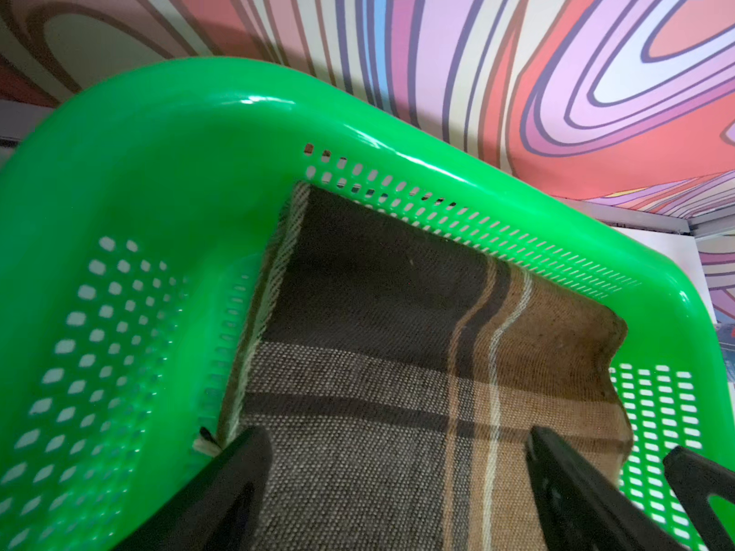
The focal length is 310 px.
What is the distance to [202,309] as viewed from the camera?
0.170m

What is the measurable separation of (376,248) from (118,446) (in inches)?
5.18

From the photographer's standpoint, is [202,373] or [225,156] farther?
[202,373]

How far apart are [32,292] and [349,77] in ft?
0.548

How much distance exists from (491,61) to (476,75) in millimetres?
11

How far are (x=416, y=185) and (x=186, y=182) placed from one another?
95mm

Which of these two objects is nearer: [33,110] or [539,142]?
[33,110]

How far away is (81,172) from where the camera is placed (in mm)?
90

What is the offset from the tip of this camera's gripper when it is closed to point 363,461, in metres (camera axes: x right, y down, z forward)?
(-0.010, 0.034, 0.054)

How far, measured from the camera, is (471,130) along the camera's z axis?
233 millimetres

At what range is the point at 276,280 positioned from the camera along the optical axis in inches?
6.04

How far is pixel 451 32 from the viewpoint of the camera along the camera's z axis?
159 mm

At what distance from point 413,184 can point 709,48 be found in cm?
21.5

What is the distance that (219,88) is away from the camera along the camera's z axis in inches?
4.20

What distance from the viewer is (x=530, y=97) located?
0.668ft

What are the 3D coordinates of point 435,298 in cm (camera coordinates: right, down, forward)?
(4.1, 1.3, 17.9)

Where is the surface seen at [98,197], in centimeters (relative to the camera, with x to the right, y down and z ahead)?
(-7.5, -2.1, 9.4)

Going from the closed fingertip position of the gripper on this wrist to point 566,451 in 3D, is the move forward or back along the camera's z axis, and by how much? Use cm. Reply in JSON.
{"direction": "back", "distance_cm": 1.9}

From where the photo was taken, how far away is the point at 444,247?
176 mm

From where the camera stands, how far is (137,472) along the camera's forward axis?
14.5 centimetres

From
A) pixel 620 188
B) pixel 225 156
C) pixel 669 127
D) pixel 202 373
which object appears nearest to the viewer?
pixel 225 156

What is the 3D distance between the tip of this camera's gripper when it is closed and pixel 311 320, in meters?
0.075

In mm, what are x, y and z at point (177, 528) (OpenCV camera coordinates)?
(-37, 47, 65)

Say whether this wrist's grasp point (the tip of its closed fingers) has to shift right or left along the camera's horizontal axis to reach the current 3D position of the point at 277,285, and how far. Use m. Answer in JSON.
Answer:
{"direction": "left", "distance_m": 0.051}

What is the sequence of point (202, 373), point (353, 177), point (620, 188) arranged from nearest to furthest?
1. point (353, 177)
2. point (202, 373)
3. point (620, 188)

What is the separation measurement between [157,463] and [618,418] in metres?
0.275

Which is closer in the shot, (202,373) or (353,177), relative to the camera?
(353,177)
